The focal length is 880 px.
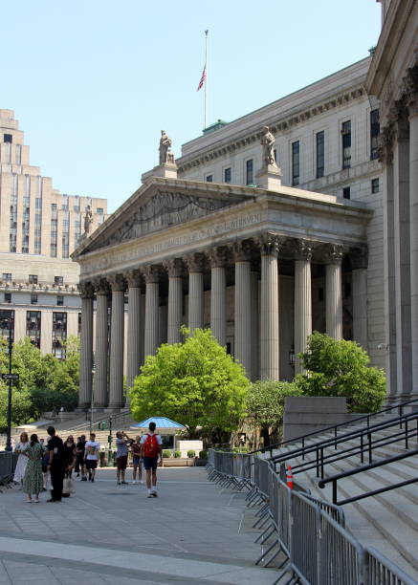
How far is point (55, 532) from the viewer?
17.3 meters

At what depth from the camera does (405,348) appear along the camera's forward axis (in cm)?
3192

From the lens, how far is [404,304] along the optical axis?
31.8m

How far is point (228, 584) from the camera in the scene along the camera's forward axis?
11773mm

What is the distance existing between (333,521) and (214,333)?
59973 mm

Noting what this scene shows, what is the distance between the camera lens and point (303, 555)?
10984mm

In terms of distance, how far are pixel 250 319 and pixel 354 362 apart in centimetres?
1486

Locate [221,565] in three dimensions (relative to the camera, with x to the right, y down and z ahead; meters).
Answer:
(0.19, 4.16, 13.38)

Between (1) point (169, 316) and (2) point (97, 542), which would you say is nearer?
(2) point (97, 542)

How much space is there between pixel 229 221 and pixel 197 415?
1787 cm

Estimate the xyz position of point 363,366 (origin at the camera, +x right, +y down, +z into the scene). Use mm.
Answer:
(9431, 4540, 53844)

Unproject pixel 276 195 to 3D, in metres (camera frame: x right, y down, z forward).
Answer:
(4.86, -6.95, 62.94)

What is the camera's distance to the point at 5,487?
30938 millimetres

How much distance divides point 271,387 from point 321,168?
26950 mm

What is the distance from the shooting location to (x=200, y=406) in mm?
54656

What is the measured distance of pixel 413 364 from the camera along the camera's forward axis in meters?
29.7

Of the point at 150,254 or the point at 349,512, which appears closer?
the point at 349,512

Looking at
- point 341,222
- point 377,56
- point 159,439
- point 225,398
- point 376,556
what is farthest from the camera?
point 341,222

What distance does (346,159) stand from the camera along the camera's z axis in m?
75.8

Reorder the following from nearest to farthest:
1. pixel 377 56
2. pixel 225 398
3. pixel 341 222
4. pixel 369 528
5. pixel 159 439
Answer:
pixel 369 528
pixel 159 439
pixel 377 56
pixel 225 398
pixel 341 222

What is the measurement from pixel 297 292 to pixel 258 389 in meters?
9.80

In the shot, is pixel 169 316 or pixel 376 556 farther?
pixel 169 316

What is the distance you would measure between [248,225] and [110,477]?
3027 centimetres
